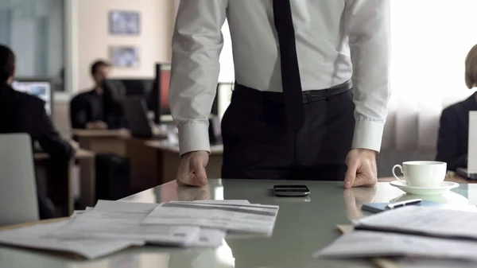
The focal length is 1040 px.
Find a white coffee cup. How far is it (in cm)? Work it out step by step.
Position in the image: (422, 172)
Opposite edges: (393, 172), (445, 173)
Span in pixels = √((445 − 393)² + (173 − 172)²) = 52 px
Actual span ≈ 11.9 cm
Distance = focal length × actual span / span in pixels = 1040 × 11.9 / 52 = 238.0 cm
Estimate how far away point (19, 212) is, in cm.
321.9
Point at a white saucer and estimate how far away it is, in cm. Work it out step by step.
Position in the image: (425, 189)
Opposite edges: (389, 183), (458, 186)
Span in pixels = √((458 − 389)² + (186 − 183)²) = 69 px
Actual span ≈ 15.4 cm
Distance = focal length × actual span / span in pixels = 1040 × 15.4 / 69 = 232.1 cm
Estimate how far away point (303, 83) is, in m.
2.66
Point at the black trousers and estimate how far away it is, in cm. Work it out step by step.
Position in the image: (282, 142)
Opposite edges: (223, 139), (352, 136)
Span in pixels = √((352 − 223)² + (139 − 136)²) = 129 px
Actual span ≈ 32.6 cm
Distance = focal length × actual span / span in pixels = 1040 × 32.6 / 129 = 262.8 cm
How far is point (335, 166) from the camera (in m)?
2.67
